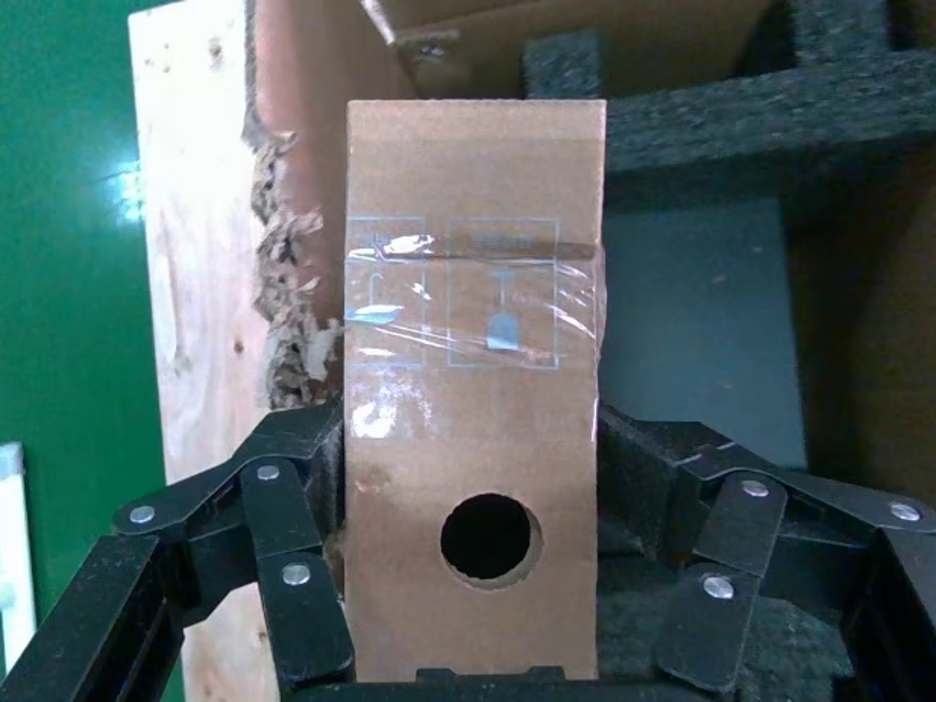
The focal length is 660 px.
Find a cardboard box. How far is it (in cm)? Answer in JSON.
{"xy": [477, 173], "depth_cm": 14.1}
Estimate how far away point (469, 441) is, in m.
0.141
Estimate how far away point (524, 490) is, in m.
0.141
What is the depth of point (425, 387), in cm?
14.2
